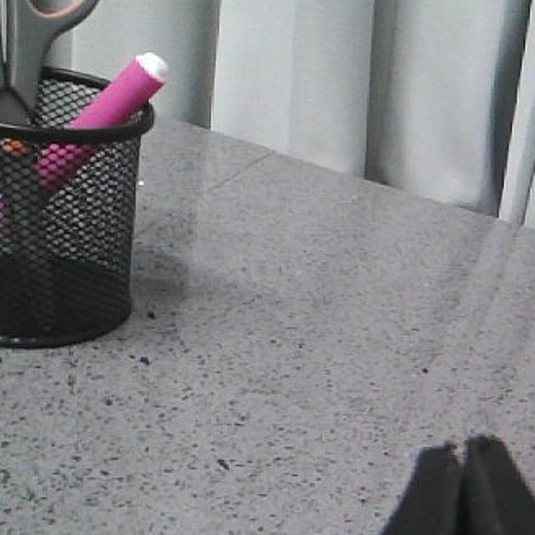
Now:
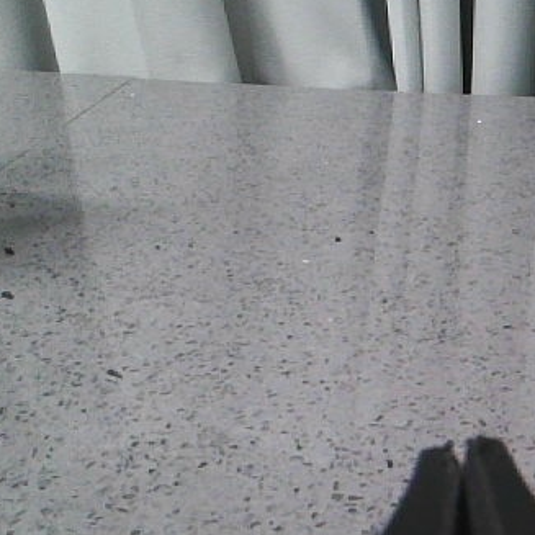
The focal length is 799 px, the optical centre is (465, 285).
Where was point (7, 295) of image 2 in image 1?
[145, 360]
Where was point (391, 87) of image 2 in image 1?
[495, 213]
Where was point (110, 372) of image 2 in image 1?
[220, 461]
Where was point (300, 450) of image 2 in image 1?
out of view
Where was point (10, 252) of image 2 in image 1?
[152, 316]
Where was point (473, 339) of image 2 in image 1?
hidden
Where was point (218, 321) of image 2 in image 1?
[313, 432]
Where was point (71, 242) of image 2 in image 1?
[202, 318]
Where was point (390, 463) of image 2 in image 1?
out of view
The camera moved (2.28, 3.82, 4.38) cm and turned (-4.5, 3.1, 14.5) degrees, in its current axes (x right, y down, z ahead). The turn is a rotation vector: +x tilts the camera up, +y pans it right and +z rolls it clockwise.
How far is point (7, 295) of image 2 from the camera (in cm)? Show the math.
In image 1: (145, 360)
Lens distortion: small
Corrected for the turn = (145, 360) rotated by (4.5, -3.1, -14.5) degrees = (119, 383)
Disparity in x = 119 - 7 = 112 px
Pixels from centre = 119 - 465 = -346 px
Depth = (focal length * move right - pixels from centre * move ahead) / disparity = (799 * 2.28 - (-346) * 4.38) / 112 = (1821.72 - (-1515.48)) / 112 = 3337.2 / 112 = 29.8 cm
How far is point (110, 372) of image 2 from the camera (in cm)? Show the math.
In image 1: (220, 461)
Lens distortion: small
Corrected for the turn = (220, 461) rotated by (4.5, -3.1, -14.5) degrees = (221, 460)
Disparity in x = 221 - 110 = 111 px
Pixels from centre = 221 - 465 = -244 px
Depth = (focal length * move right - pixels from centre * move ahead) / disparity = (799 * 2.28 - (-244) * 4.38) / 111 = (1821.72 - (-1068.72)) / 111 = 2890.44 / 111 = 26.0 cm
